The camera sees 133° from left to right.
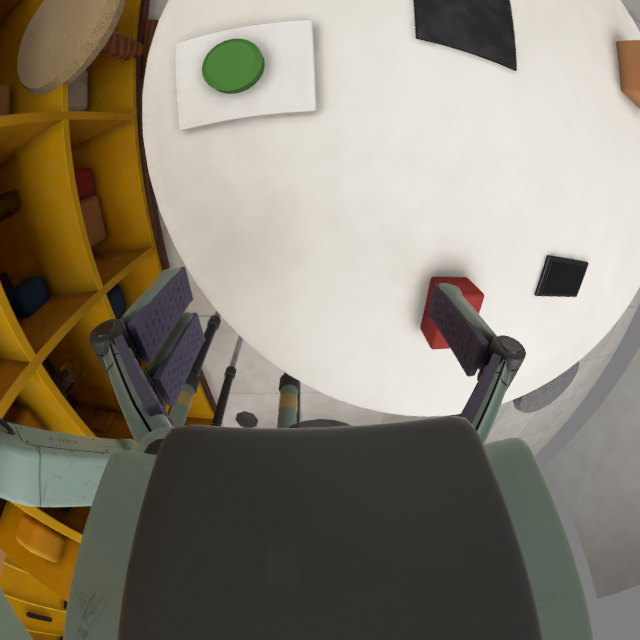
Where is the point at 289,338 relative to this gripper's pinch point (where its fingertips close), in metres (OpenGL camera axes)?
(-0.047, -0.039, -0.316)

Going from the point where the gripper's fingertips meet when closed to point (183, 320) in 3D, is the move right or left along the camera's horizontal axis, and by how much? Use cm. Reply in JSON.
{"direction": "left", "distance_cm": 6.4}

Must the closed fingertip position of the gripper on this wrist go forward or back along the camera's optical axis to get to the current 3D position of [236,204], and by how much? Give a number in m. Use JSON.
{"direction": "forward", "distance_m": 0.192}

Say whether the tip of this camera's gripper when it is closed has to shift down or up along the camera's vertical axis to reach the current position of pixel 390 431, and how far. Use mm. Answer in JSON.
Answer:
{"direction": "down", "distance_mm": 19}

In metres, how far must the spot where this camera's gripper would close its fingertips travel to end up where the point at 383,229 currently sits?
0.262

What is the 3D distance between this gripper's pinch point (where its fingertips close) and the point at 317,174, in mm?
245

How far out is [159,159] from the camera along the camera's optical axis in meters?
0.278

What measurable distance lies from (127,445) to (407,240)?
47.0cm

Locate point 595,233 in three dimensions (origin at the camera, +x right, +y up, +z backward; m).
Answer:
(0.555, 0.174, -0.336)

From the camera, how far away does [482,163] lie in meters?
0.293

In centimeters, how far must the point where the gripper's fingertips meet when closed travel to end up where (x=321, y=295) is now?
27.5

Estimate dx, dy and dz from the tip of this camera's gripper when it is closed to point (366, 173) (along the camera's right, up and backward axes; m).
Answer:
(0.061, 0.174, -0.176)

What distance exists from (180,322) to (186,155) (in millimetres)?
282

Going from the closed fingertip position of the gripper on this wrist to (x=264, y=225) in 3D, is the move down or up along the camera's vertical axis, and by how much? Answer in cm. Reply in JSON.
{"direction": "up", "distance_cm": 11.5}

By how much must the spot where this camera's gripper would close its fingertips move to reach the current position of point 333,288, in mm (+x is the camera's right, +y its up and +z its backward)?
(23, 37, -267)

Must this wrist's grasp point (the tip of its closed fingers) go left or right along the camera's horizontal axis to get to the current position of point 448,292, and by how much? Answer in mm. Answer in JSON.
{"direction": "right", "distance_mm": 64}

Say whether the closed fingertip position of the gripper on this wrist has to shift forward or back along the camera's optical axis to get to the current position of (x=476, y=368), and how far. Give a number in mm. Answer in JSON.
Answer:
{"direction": "back", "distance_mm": 35}

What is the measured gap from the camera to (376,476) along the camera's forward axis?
0.061 ft

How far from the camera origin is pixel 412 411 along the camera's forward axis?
58.0 cm

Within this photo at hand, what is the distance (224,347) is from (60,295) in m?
0.918
